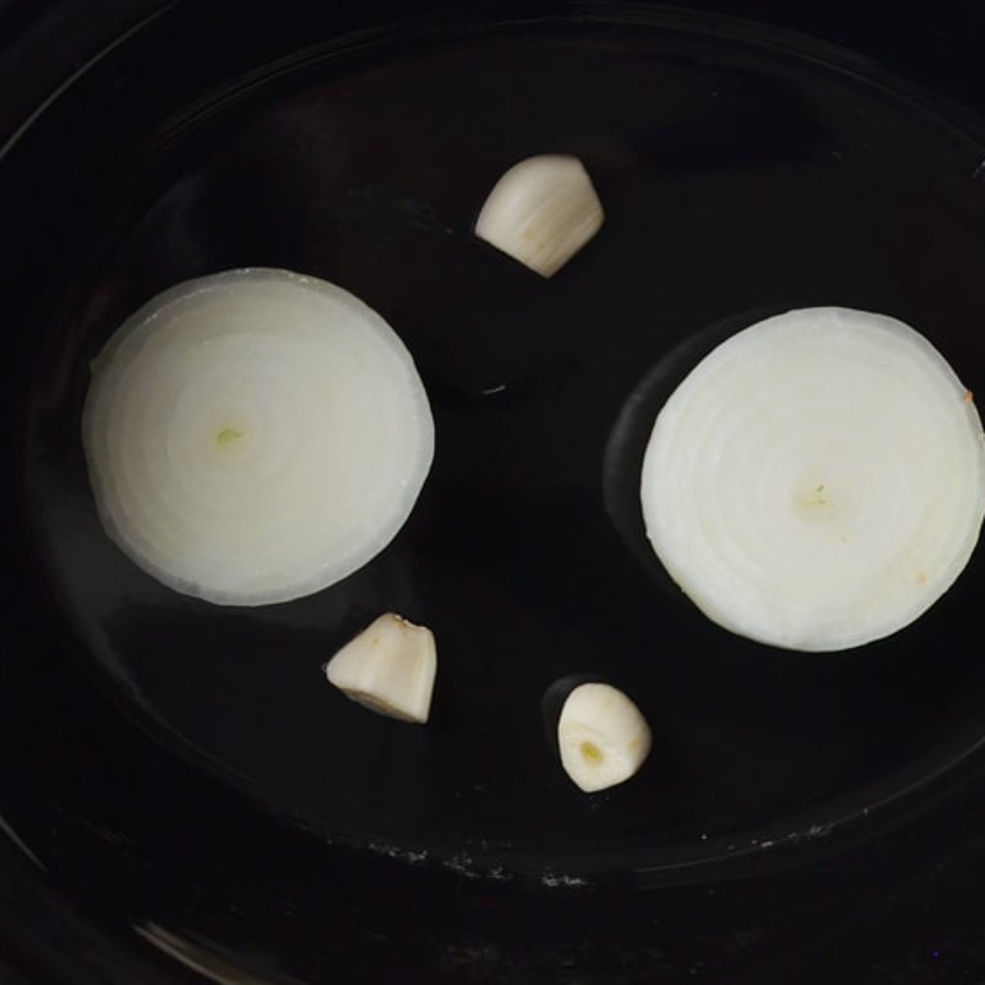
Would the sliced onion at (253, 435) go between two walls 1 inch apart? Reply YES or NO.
NO
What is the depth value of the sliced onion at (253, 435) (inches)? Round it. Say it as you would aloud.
Eighteen inches
